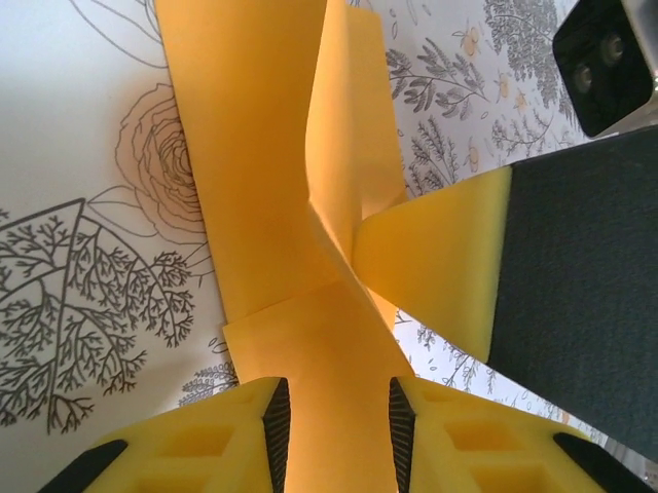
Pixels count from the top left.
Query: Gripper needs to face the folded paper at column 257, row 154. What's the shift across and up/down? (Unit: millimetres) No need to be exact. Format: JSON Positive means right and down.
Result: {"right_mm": -24, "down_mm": -45}
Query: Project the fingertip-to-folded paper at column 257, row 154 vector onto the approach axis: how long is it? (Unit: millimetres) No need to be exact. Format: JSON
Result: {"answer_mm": 47}
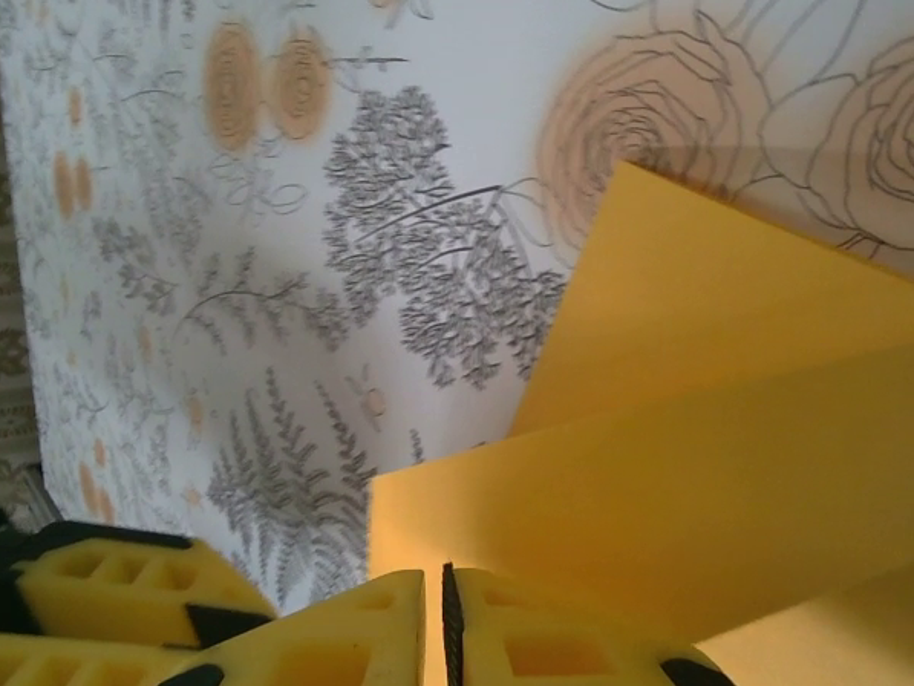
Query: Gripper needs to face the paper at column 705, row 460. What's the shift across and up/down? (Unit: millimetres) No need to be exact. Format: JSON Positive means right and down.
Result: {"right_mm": 36, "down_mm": -26}
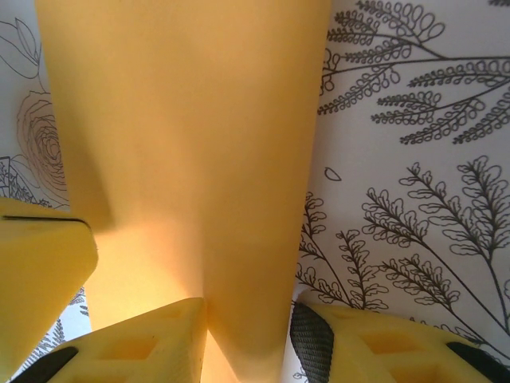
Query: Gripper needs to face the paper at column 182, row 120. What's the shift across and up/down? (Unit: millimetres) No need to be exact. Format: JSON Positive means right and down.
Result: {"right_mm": -20, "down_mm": -54}
